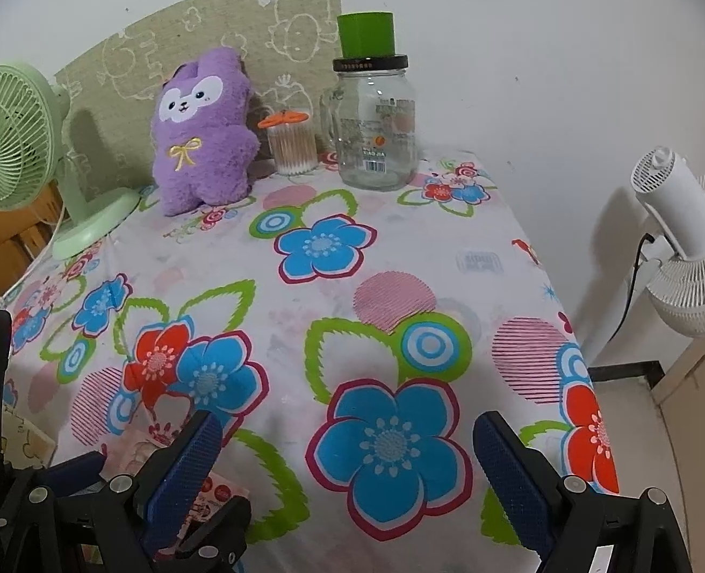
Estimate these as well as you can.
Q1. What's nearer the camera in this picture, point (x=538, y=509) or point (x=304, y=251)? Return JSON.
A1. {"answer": "point (x=538, y=509)"}

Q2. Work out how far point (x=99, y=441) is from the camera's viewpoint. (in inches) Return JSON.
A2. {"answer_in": 5.9}

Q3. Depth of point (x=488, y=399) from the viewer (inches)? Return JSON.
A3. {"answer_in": 6.2}

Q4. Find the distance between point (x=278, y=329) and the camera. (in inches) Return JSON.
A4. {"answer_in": 8.2}

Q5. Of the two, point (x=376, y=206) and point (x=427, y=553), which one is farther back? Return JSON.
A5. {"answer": "point (x=376, y=206)"}

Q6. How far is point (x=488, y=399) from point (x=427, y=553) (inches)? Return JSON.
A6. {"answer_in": 3.4}

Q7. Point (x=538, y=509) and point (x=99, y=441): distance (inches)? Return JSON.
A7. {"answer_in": 9.2}

